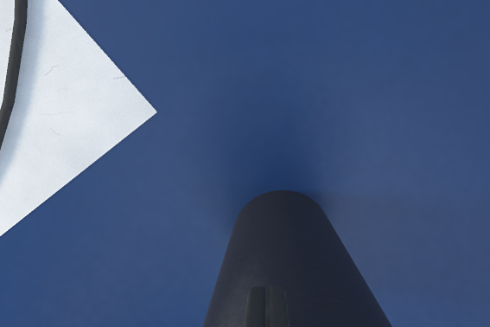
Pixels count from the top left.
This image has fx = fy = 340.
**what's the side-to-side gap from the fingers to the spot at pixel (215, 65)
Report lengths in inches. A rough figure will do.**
1 inch left.

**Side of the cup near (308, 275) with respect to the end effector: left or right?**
Right.

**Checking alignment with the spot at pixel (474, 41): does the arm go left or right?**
Right.

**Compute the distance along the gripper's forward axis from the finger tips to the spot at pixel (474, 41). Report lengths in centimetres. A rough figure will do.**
10 centimetres.

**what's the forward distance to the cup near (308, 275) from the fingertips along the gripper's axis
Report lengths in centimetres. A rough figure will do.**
2 centimetres.

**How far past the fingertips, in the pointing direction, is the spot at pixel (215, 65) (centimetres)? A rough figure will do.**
10 centimetres.

